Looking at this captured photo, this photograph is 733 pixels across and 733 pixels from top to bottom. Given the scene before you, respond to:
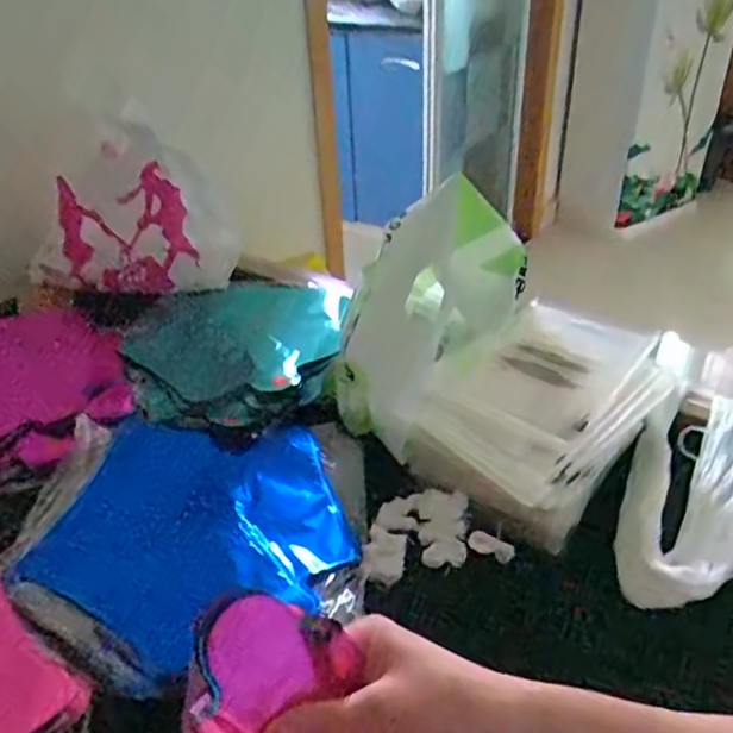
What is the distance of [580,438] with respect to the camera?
0.55 meters

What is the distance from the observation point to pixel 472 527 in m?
0.54

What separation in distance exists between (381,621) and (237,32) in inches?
52.33

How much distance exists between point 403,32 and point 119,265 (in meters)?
1.82

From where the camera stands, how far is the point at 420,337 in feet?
2.18

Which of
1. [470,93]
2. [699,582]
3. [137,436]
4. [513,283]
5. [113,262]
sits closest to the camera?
[699,582]

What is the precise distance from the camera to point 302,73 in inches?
56.51

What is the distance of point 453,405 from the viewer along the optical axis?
22.99 inches

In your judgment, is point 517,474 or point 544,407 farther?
point 544,407

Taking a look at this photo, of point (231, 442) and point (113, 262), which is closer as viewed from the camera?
point (231, 442)

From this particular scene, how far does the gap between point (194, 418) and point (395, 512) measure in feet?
0.68

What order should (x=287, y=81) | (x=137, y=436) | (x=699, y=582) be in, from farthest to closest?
(x=287, y=81)
(x=137, y=436)
(x=699, y=582)

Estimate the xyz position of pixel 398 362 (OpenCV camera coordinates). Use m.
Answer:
(0.028, -0.004, 0.613)

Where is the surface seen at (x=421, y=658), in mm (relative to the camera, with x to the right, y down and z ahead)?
(27, 143, 343)

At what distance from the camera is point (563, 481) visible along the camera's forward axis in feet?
1.70

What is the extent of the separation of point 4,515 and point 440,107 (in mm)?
2140

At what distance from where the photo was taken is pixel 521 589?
0.52 meters

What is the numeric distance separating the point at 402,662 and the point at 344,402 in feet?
1.05

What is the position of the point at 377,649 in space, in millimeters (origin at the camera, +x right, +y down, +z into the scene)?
(6, 138, 344)

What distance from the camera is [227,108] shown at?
4.970 feet

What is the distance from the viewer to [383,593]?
0.51 metres

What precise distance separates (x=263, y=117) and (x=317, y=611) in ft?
4.23

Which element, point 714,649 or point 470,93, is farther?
point 470,93
